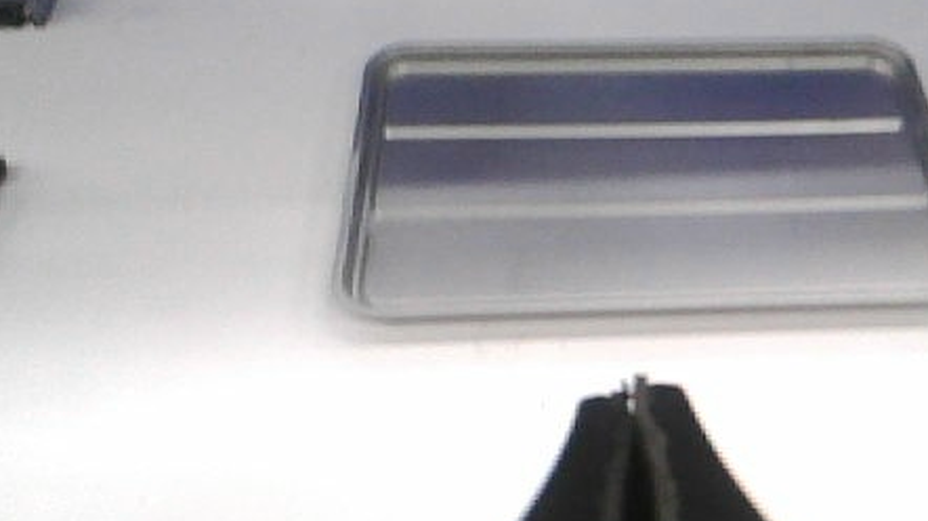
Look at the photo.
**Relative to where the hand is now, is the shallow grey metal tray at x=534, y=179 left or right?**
I'm going with left.

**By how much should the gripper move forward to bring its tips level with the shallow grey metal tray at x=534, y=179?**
About 281 millimeters along the axis.

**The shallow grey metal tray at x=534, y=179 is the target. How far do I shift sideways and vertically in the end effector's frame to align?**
It's 37 millimeters to the left and 68 millimeters down in the gripper's frame.

